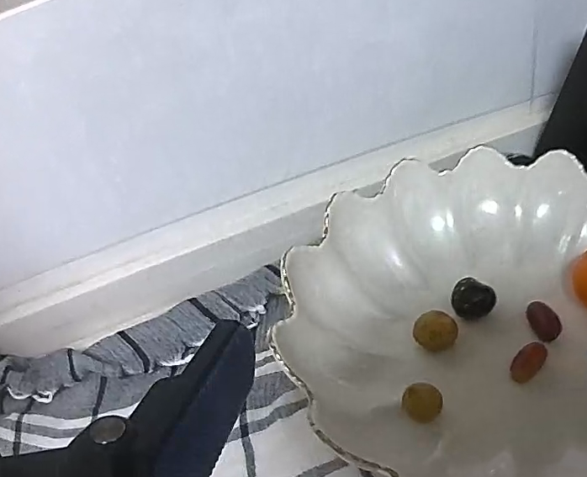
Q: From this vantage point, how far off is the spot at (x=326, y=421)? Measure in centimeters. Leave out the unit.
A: 23.7
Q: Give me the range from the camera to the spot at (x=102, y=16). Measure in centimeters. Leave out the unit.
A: 29.1
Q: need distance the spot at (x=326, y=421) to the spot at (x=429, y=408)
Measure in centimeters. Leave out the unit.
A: 7.3
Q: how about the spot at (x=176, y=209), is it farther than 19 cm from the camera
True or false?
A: true
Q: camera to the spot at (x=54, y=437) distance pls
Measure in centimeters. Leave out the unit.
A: 32.5
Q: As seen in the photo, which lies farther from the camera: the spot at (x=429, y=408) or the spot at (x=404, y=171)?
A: spot at (x=404, y=171)
